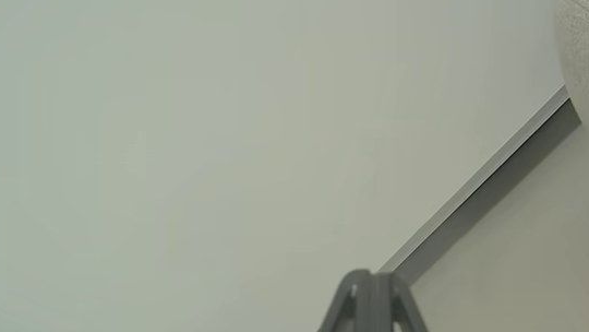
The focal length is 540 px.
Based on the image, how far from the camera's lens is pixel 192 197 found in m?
0.707

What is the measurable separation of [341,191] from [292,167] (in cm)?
7.5

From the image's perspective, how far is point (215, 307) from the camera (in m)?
0.788

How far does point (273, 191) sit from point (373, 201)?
0.138m

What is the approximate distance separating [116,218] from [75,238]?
2.42 inches

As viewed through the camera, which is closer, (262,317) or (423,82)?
(423,82)

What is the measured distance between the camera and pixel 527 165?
2.488ft

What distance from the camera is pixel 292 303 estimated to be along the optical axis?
0.796 m

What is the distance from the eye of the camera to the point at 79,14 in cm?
60.5

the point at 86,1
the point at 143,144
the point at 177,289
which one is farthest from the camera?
the point at 177,289

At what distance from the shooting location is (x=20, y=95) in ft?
2.086

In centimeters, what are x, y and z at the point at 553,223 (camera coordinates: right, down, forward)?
(33.6, 7.2, 65.7)

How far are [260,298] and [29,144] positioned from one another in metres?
0.358

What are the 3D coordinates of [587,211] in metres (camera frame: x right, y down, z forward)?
(0.361, 0.054, 0.622)

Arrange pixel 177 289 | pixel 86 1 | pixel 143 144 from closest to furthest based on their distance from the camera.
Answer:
1. pixel 86 1
2. pixel 143 144
3. pixel 177 289

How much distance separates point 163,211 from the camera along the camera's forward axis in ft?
2.338

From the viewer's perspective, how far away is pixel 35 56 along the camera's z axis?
2.030ft

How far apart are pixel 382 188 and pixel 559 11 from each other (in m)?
0.391

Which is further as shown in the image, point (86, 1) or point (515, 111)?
point (515, 111)

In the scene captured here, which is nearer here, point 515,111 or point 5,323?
point 515,111

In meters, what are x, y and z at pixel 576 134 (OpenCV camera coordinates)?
(0.392, -0.045, 0.716)

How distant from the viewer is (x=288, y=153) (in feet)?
2.259

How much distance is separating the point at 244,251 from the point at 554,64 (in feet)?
1.558
